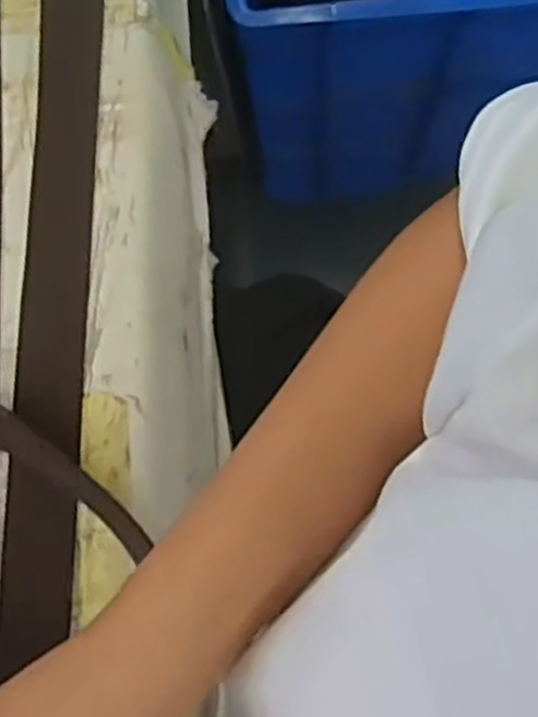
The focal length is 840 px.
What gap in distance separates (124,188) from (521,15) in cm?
60.2

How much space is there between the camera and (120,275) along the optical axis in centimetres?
44.6

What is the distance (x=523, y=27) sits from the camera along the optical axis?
2.863ft

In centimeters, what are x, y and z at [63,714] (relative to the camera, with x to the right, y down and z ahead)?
(-5.7, 9.9, 25.5)

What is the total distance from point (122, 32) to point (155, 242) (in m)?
0.130

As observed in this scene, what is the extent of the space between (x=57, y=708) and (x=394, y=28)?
812 millimetres

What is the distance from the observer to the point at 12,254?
1.499ft

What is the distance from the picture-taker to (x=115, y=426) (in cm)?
42.8

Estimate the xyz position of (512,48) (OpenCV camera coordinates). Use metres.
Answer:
(0.275, -0.351, 0.899)

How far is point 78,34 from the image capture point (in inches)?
18.77

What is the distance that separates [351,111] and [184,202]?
572 mm

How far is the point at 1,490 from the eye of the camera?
43.0 centimetres

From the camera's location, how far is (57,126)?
18.48 inches

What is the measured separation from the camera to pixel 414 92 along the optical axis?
38.76 inches

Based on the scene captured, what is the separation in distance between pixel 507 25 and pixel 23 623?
0.768 metres

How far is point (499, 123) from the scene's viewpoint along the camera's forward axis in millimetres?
309

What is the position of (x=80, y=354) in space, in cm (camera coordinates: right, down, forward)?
(-9.4, -0.4, 43.9)

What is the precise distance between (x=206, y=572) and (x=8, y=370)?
200 mm
